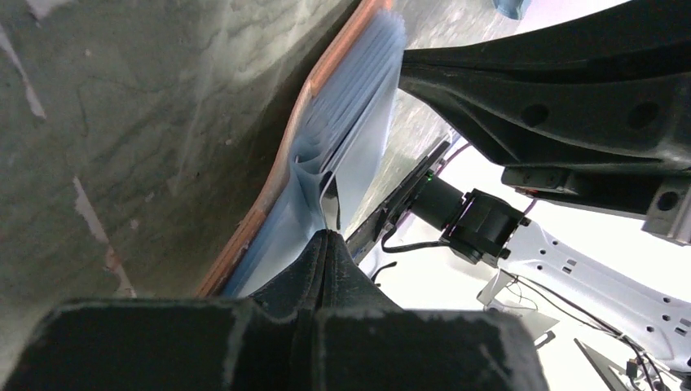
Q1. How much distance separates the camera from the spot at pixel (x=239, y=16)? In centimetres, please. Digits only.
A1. 8.8

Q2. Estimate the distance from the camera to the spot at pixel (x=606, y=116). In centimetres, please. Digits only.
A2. 10.4

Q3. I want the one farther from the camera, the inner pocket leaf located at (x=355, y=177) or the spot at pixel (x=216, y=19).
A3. inner pocket leaf located at (x=355, y=177)

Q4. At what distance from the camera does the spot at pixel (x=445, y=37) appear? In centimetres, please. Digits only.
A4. 24.5

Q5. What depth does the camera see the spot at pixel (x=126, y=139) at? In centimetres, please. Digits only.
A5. 8.1

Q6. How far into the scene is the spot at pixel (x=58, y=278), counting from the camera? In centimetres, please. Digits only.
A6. 8.7

